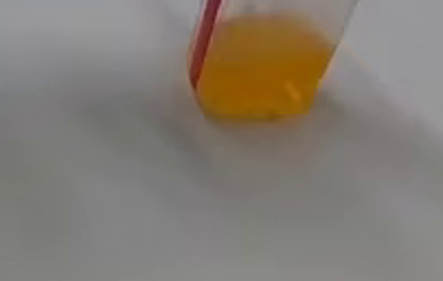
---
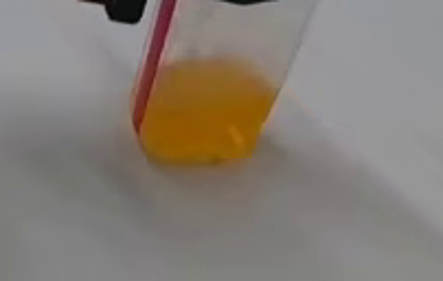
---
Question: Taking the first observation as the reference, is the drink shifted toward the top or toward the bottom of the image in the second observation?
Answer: Toward the bottom

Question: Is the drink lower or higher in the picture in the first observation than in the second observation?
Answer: Higher

